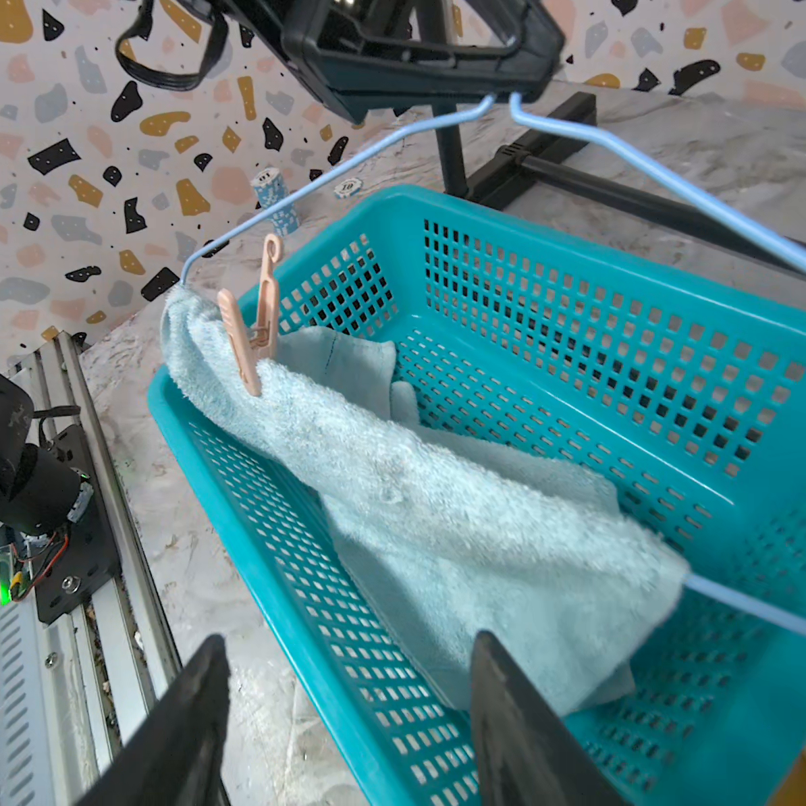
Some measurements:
1. Is the gripper pointing at the peach clothespin tightly enough, meaning within 3 centimeters? Answer yes or no.
no
2. Is my hand nearer to the teal basket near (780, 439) or to the pale blue towel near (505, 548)?
the pale blue towel
3. Give me the depth of the peach clothespin. Round it.
24 centimeters
